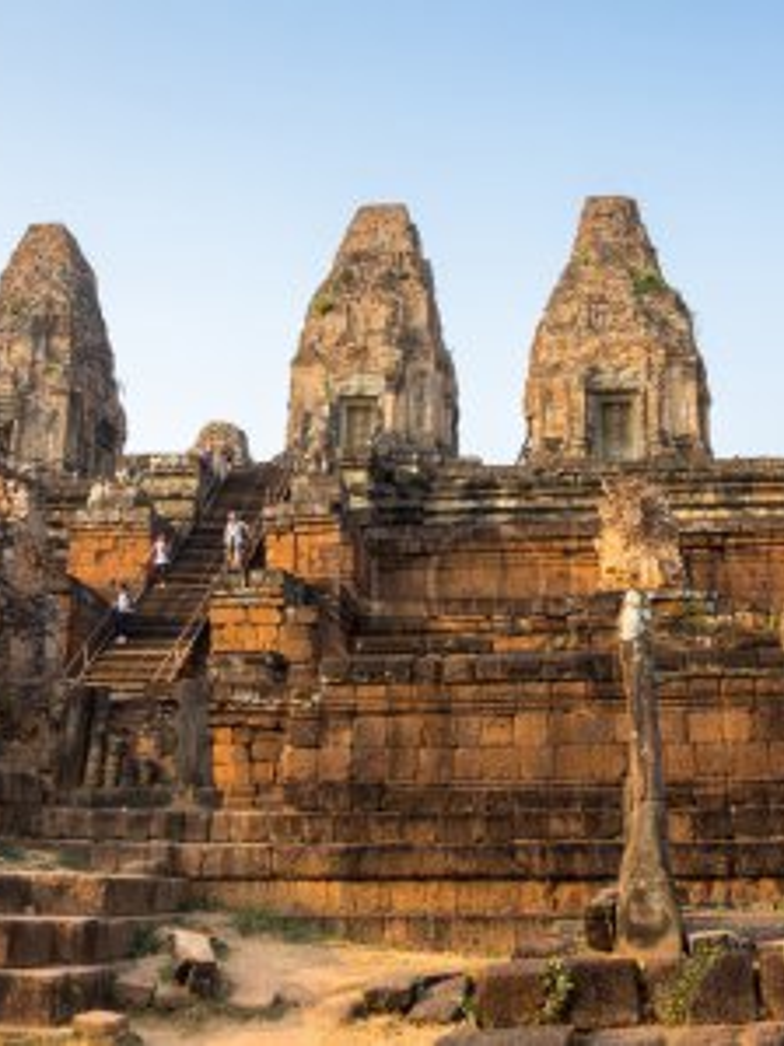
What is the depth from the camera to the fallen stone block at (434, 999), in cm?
693.6
